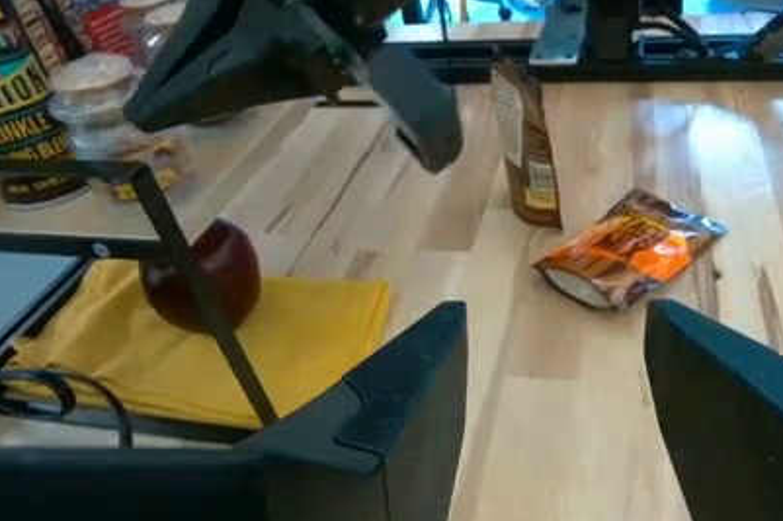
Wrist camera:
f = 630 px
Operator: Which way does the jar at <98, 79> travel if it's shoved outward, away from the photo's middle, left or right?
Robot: left
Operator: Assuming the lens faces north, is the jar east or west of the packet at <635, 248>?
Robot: west
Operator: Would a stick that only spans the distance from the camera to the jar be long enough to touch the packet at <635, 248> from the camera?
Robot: no
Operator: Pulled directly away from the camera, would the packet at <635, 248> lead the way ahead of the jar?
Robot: yes
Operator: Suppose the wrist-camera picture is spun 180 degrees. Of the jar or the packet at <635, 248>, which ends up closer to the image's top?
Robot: the packet
